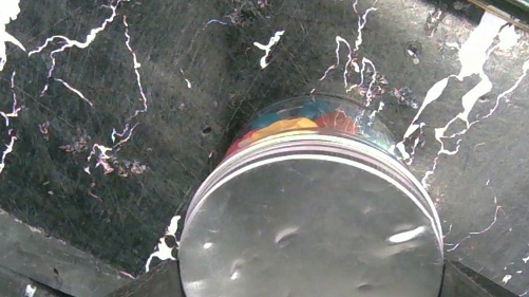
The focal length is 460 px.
Operator: What distance lies between the round lid at (x=309, y=258) and the tips of the gripper? Use cm.
Robot: 1.2 cm
